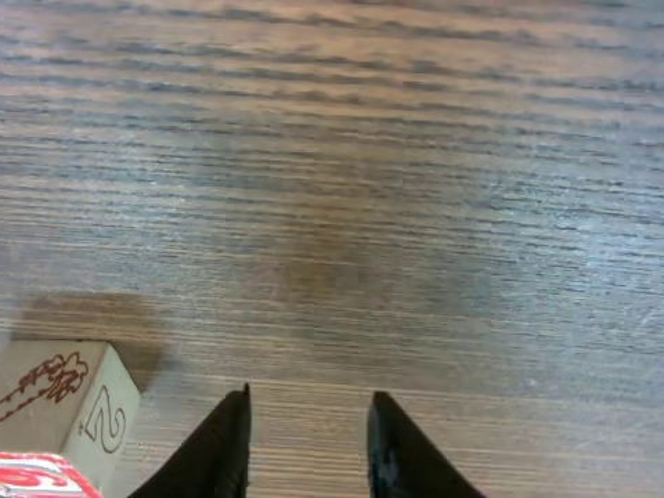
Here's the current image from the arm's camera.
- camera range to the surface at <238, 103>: 7.1 centimetres
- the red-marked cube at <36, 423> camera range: 10.0 centimetres
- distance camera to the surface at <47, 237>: 9.1 centimetres
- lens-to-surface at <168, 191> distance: 8.3 centimetres
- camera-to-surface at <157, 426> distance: 14.9 centimetres
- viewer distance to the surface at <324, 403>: 13.6 centimetres
